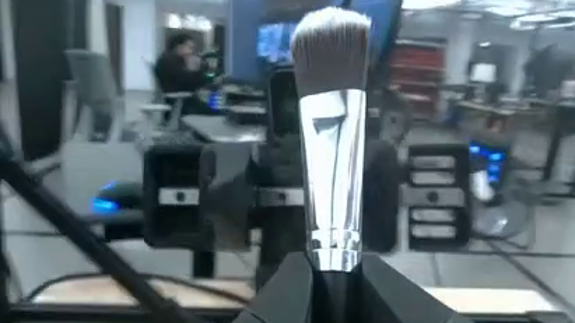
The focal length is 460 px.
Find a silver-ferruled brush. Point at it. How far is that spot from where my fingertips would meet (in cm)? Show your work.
Where the fingertips would meet: pixel (335, 269), depth ≈ 10.9 cm
Silver-ferruled brush: pixel (332, 37), depth ≈ 10.5 cm
Ahead = object depth - fingertip depth = 10.5 - 10.9 = -0.4 cm
Right of the fingertips ≈ -0.1 cm
Down from the fingertips ≈ -5.4 cm
Distance = √(ahead² + right² + down²) = √((-0.4)² + (-0.1)² + (-5.4)²) = 5.4 cm
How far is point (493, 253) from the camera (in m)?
3.058
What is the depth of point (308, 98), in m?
0.107
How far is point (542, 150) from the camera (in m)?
4.328
